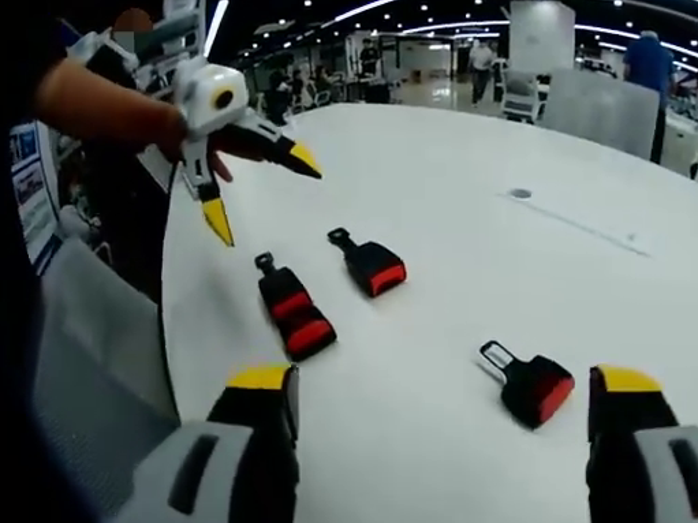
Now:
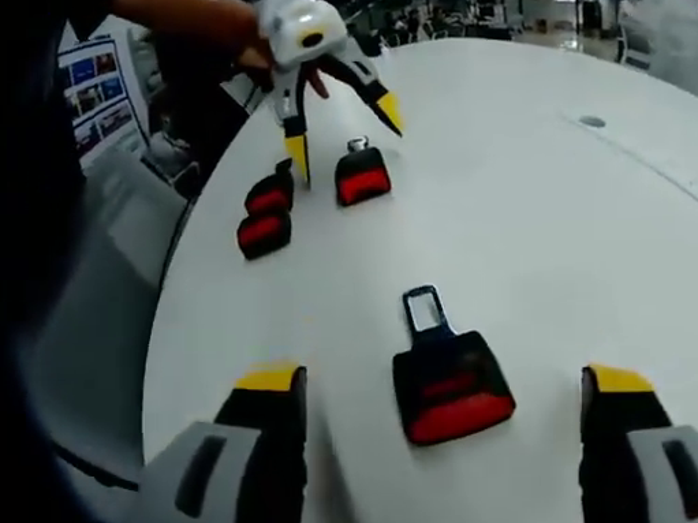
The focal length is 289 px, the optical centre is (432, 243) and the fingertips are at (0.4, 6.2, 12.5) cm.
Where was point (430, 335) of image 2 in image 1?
[513, 365]
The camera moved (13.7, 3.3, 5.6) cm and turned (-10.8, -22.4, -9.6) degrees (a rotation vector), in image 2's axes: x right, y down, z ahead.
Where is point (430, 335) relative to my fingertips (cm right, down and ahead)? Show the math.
Same point in image 1: (513, 365)
Lens distortion: large, but it has little effect on this depth
Corrected for the turn = (513, 365) rotated by (10.8, 22.4, 9.6) degrees = (624, 344)
Disparity in x = 624 - 430 = 194 px
Pixels from centre = 624 - 432 = 192 px
Depth = (focal length * move right - pixels from centre * move ahead) / disparity = (289 * 13.7 - 192 * 5.6) / 194 = (3959.3 - 1075.2) / 194 = 2884.1 / 194 = 14.9 cm
Right of the camera = (x - centre x) * depth / focal length = (430 - 432) * 14.9 / 289 = -0.1 cm
Down from the camera = (y - centre y) * depth / focal length = (335 - 243) * 14.9 / 289 = 4.7 cm
From the fingertips = (right, down, depth) - fingertips = (-0.1, 4.7, 14.9) - (0.4, 6.2, 12.5) = (-0.5, -1.5, 2.4) cm
Is that point where the fingertips would close? no
